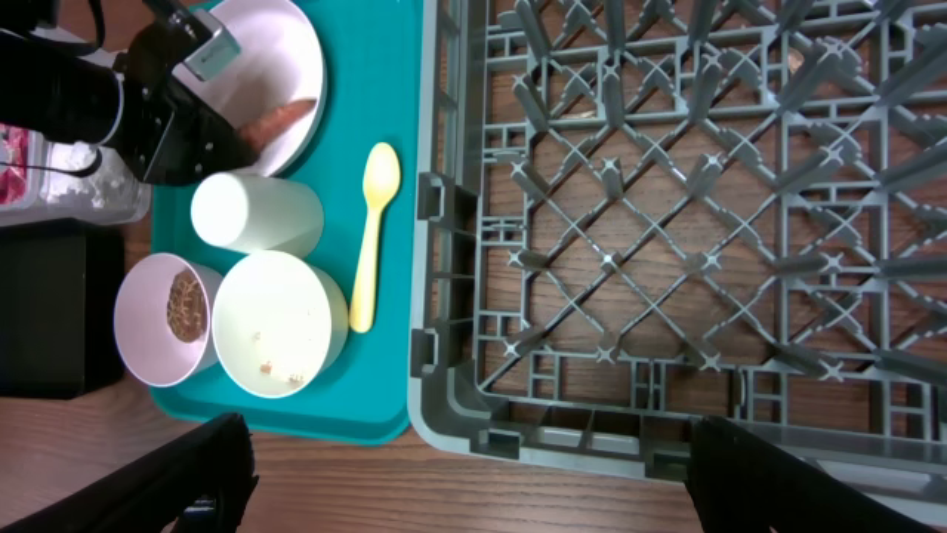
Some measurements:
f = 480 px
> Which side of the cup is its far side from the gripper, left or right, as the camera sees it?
left
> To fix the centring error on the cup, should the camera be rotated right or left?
left
